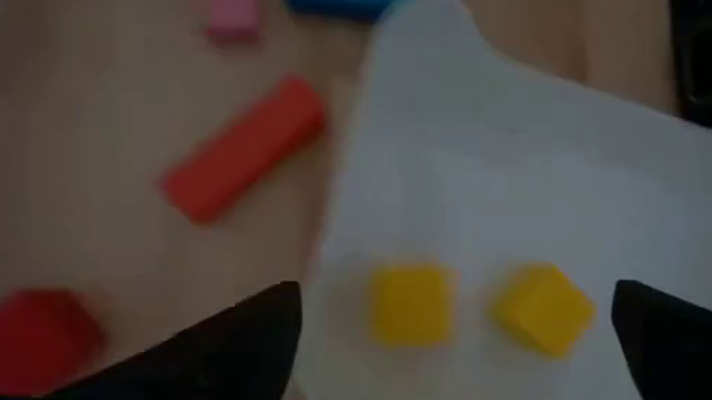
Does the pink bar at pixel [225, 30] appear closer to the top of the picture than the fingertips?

Yes

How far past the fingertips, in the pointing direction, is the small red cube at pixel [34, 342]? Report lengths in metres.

0.040 metres

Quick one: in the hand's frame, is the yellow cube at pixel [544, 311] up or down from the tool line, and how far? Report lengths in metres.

Down by 0.046 metres

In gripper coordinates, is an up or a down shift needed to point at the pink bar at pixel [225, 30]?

Up

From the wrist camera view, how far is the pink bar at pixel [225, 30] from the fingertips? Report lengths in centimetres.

17.4 centimetres

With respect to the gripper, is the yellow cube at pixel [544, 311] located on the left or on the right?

Right

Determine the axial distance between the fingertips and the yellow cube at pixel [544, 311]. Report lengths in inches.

3.0 inches

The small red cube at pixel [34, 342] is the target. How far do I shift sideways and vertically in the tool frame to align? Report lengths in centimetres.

Left by 14.7 centimetres, down by 3.9 centimetres

